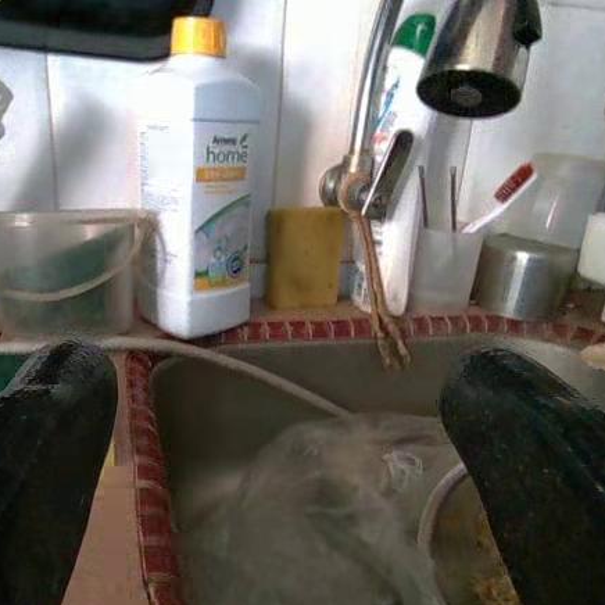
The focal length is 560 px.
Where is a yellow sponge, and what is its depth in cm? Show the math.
Position in the image: (305, 256)
Edges: (304, 309), (306, 208)
Span in pixels = √((306 − 304)² + (309 − 208)²) = 101 px
Physical span ≈ 9.0 cm
Depth = focal length × physical span ÷ span in pixels = 560 × 9.0 ÷ 101 = 49.9 cm
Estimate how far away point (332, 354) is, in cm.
47.7
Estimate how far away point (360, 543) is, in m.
0.396
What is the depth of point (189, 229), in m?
0.401
